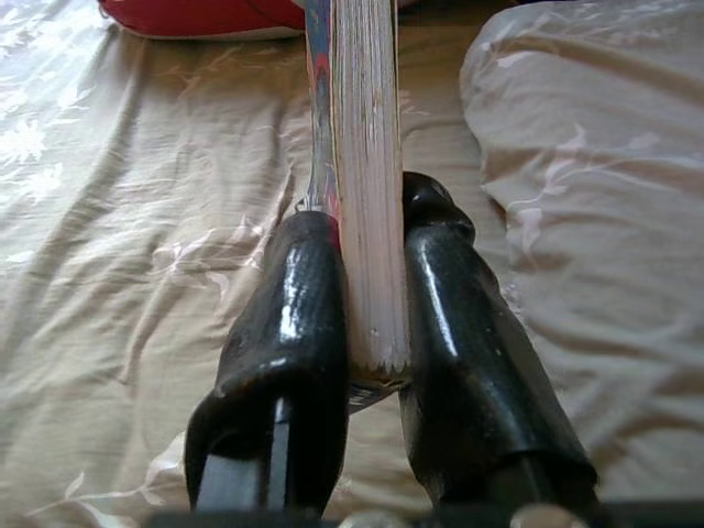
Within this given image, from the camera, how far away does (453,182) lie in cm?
50.8

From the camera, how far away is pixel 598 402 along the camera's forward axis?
0.955ft

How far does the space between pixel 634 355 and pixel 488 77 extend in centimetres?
35.0

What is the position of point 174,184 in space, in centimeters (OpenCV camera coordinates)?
(-21.6, -9.4, 54.8)

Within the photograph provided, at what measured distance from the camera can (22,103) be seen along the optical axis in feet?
2.204

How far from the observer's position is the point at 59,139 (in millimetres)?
616

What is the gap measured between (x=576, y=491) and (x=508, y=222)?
384mm

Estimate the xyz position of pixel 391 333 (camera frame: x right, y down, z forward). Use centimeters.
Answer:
(0.7, 1.2, 6.9)

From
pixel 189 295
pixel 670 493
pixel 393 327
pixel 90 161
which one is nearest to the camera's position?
pixel 393 327

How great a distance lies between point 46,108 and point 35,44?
200 millimetres

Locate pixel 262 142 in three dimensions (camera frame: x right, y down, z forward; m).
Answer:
(-0.113, -0.154, 0.578)

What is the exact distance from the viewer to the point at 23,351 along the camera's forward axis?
1.398ft

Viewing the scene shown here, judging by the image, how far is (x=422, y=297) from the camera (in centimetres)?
6.7

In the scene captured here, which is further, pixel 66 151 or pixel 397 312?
pixel 66 151

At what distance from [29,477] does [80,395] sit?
70 mm

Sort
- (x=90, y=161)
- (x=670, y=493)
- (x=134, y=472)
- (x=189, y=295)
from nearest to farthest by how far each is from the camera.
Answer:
(x=670, y=493), (x=134, y=472), (x=189, y=295), (x=90, y=161)

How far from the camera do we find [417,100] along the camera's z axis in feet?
1.953

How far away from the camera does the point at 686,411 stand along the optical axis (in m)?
0.256

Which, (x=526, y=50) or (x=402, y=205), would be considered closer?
(x=402, y=205)

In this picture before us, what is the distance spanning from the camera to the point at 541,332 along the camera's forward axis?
13.59 inches

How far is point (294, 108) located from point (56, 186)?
323 mm

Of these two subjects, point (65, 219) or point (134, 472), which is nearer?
point (134, 472)

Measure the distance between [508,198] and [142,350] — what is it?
1.248 feet
